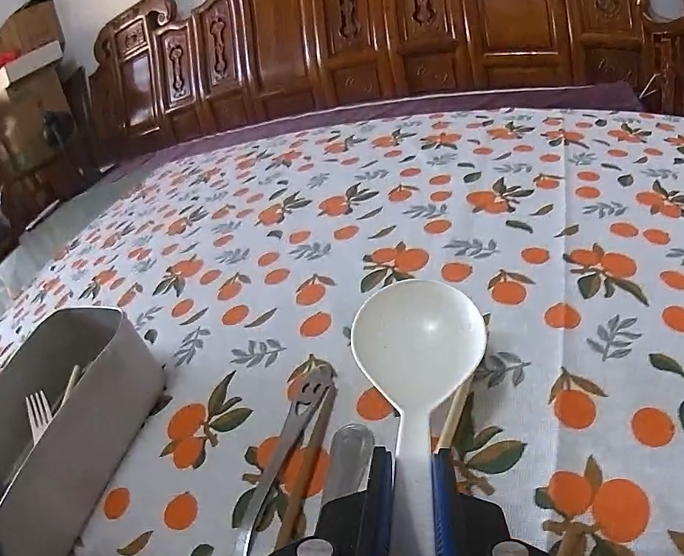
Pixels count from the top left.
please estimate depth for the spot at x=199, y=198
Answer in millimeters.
~571 millimeters

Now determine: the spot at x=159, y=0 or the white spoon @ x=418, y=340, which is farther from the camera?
the spot at x=159, y=0

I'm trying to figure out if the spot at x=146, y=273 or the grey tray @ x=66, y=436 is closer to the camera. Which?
the grey tray @ x=66, y=436

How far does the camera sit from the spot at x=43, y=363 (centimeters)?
~29.7 centimeters

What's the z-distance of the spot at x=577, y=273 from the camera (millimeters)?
~252 millimeters

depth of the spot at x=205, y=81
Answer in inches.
~58.8 inches

